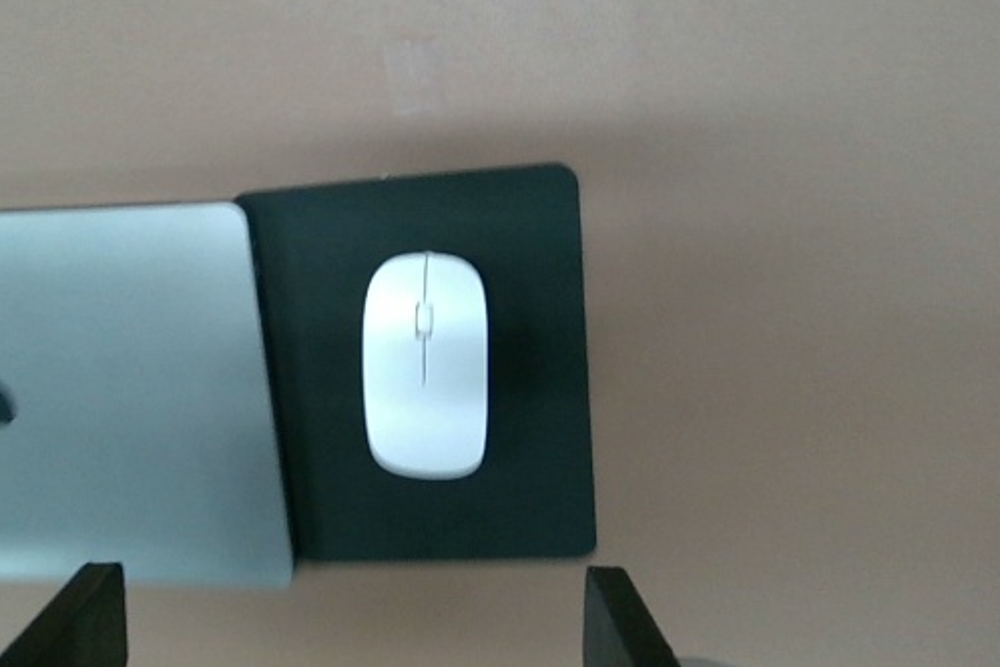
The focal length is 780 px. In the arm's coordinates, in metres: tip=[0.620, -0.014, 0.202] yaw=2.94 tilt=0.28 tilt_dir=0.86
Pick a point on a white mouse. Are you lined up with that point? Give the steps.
White mouse: at (424, 302)
Where the gripper would land: (444, 281)
Offset right in the image: about -0.009 m
Offset up in the image: about -0.010 m
Image right, in the arm's axes = (cos(yaw), sin(yaw)) = (cos(2.94), sin(2.94)) = (-0.980, 0.200)
Image up, in the arm's axes = (-sin(yaw), cos(yaw)) = (-0.200, -0.980)
Move = offset right * image right + offset up * image up = -0.009 * (-0.980, 0.200) + (-0.010) * (-0.200, -0.980) = (0.011, 0.008) m
New position = tip + move = (0.620, -0.014) + (0.011, 0.008) = (0.631, -0.006) m
Distance to move = sqrt(0.011^2 + 0.008^2) = 0.014 m
Lined up (within 0.02 m)? 0.014 < 0.02, so yes
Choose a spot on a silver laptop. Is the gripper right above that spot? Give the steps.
Silver laptop: at (19, 392)
Where the gripper would land: (444, 281)
Offset right in the image: about -0.218 m
Offset up in the image: about -0.063 m
Image right, in the arm's axes = (cos(yaw), sin(yaw)) = (cos(2.94), sin(2.94)) = (-0.980, 0.200)
Image up, in the arm's axes = (-sin(yaw), cos(yaw)) = (-0.200, -0.980)
Move = offset right * image right + offset up * image up = -0.218 * (-0.980, 0.200) + (-0.063) * (-0.200, -0.980) = (0.226, 0.018) m
New position = tip + move = (0.620, -0.014) + (0.226, 0.018) = (0.846, 0.004) m
Distance to move = sqrt(0.226^2 + 0.018^2) = 0.227 m
Lined up (within 0.02 m)? 0.227 >= 0.02, so no
